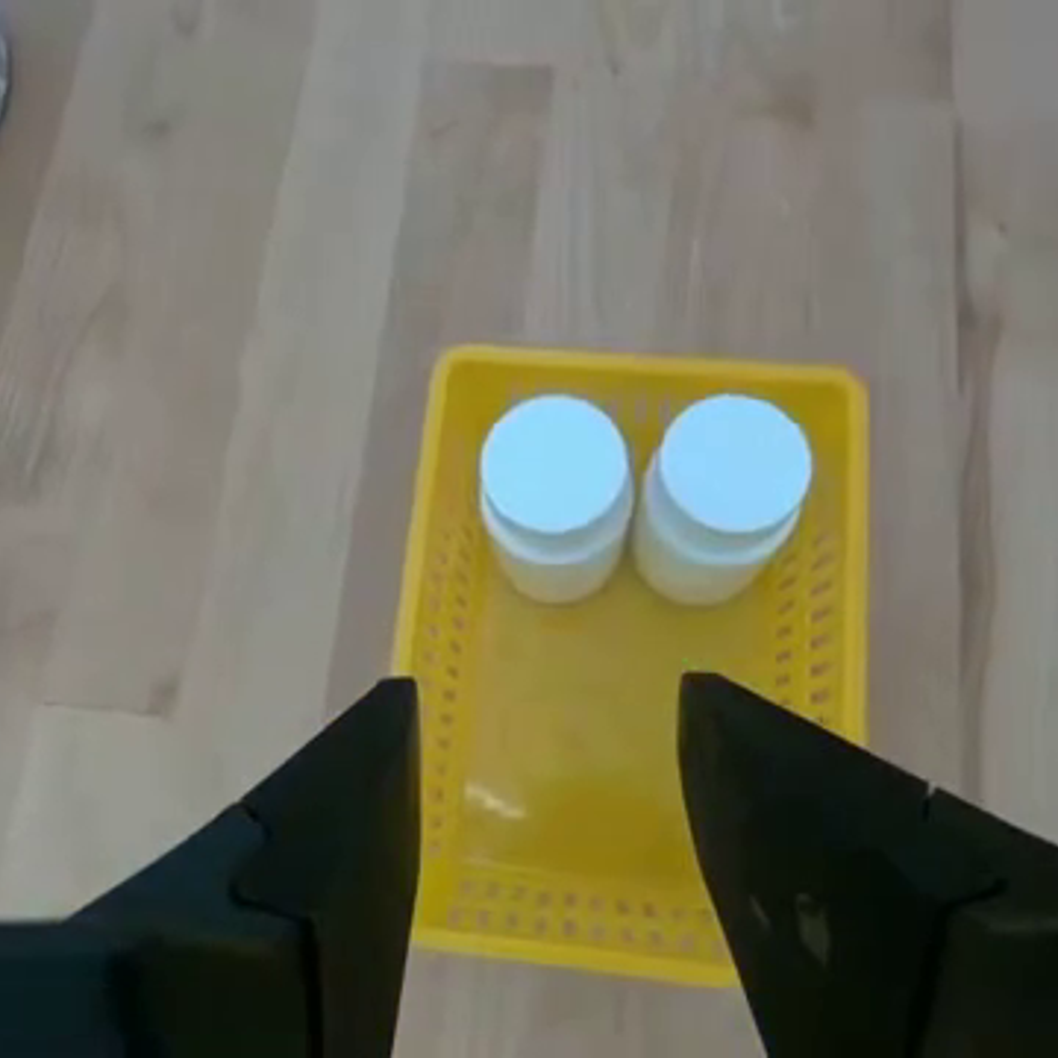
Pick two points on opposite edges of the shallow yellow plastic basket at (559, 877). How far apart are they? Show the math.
True size ≈ 15.1 cm
Opposite edges: (613, 969), (650, 356)
Size in pixels = sqrt((650 - 613)^2 + (969 - 356)^2) = 614 px
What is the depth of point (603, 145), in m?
0.339
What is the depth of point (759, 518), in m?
0.221
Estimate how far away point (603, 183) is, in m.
0.335
